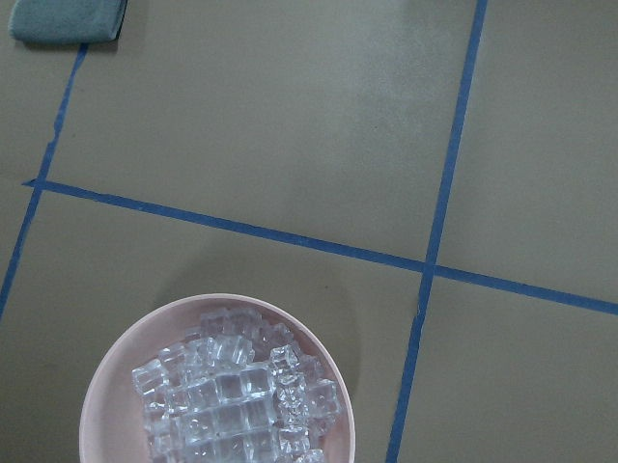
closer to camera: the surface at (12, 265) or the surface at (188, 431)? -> the surface at (188, 431)
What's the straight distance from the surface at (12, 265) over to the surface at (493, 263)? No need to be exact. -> Straight line: 19 in.
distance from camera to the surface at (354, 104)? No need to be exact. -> It's about 18 in away.
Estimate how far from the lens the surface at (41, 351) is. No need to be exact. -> Somewhere near 17 in.
